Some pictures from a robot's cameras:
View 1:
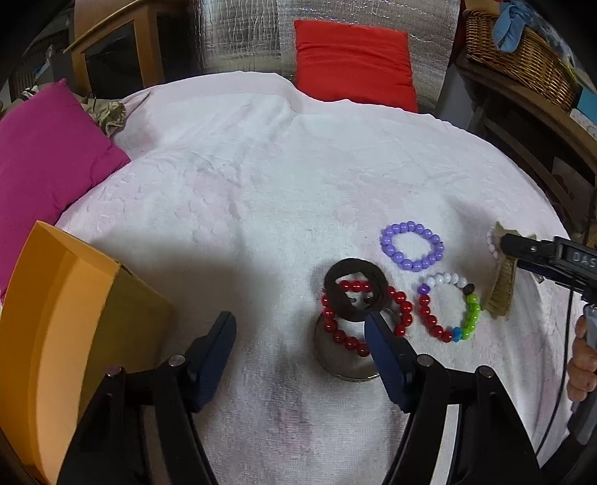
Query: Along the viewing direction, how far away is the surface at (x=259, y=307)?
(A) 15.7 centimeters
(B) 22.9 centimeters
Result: (A)
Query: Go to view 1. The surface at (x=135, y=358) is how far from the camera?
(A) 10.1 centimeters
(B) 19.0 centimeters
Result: (A)
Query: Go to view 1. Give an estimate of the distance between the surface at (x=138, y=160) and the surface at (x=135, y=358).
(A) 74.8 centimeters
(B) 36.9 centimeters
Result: (B)
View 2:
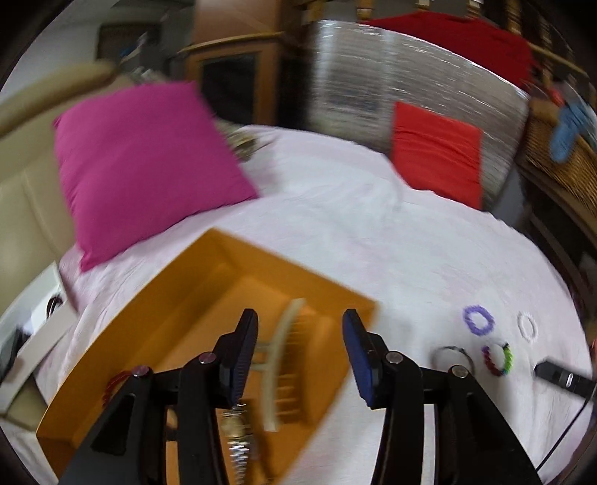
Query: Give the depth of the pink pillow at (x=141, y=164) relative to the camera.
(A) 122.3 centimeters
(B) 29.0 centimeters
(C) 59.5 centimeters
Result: (B)
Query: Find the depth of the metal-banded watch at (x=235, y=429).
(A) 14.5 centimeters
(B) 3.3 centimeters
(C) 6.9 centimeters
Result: (A)
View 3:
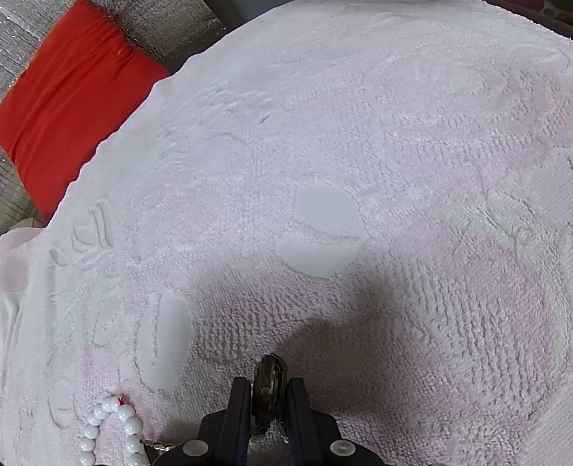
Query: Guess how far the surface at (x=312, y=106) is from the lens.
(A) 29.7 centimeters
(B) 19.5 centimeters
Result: (B)
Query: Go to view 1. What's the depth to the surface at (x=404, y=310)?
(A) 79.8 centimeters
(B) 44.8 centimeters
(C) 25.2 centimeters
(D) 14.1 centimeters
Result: (D)
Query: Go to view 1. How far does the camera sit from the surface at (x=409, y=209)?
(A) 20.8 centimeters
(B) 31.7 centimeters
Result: (A)
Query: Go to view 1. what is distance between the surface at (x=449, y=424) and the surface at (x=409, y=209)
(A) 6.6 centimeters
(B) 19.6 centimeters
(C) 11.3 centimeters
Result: (B)
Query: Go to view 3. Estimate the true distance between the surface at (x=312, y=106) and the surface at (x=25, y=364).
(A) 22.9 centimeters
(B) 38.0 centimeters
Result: (B)
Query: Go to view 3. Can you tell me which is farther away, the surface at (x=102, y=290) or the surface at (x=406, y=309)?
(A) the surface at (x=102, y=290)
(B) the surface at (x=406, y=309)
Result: (A)
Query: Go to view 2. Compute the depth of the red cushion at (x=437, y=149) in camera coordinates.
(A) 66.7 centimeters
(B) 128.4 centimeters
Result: (A)
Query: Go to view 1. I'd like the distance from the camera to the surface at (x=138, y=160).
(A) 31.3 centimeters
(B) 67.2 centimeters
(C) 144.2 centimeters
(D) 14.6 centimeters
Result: (A)
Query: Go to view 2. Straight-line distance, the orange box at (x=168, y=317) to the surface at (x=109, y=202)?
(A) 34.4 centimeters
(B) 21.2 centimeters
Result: (B)
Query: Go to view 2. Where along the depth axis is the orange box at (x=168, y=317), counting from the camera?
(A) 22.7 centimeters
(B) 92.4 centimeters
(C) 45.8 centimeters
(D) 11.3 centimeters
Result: (A)
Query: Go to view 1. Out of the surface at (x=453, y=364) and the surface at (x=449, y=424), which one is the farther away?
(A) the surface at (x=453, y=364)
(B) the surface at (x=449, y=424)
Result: (A)
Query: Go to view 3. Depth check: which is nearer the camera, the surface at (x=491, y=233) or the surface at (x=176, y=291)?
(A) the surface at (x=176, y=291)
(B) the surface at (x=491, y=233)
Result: (B)
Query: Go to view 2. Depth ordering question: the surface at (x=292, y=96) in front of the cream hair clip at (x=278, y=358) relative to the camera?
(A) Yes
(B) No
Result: (B)
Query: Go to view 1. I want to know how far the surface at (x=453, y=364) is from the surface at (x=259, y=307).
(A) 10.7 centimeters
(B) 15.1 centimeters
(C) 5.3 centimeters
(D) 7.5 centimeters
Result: (B)
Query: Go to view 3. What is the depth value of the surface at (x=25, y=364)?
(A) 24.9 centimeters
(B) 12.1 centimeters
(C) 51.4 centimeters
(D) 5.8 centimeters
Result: (A)
